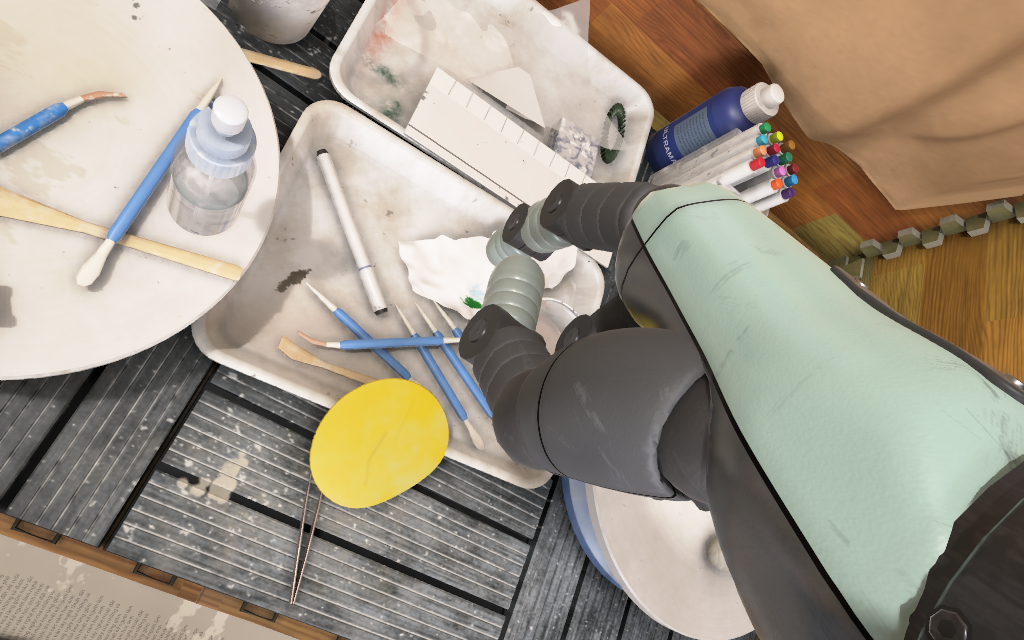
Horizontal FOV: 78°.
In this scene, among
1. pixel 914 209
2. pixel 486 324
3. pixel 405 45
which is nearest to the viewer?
pixel 486 324

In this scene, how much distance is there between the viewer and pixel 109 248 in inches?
14.07

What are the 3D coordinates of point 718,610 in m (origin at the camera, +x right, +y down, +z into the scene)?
(0.179, 0.251, 0.548)

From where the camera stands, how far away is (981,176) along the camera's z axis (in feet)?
2.242

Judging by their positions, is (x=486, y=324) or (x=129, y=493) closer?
(x=486, y=324)

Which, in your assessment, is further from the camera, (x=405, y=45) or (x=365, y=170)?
(x=405, y=45)

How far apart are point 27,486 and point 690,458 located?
0.441 metres

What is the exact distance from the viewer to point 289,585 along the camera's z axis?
1.474 ft

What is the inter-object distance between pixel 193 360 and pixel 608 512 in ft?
1.091

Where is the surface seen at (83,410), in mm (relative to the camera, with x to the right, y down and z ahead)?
(-275, 58, 407)

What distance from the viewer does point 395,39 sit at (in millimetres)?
575

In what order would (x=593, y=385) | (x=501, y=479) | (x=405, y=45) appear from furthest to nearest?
(x=405, y=45) > (x=501, y=479) > (x=593, y=385)

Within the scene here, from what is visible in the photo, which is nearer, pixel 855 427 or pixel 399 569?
pixel 855 427

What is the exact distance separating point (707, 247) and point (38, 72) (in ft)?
1.373

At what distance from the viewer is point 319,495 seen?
0.469 meters

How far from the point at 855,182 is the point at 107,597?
833 millimetres

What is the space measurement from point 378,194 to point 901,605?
1.695 feet

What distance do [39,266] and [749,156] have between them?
54.4 centimetres

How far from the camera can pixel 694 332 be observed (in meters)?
0.102

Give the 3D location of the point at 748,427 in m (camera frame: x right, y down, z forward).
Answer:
(0.031, 0.014, 0.083)

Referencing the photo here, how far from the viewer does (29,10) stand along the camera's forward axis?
368 mm

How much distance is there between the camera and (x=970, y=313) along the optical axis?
0.691m

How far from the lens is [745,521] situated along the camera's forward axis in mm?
79
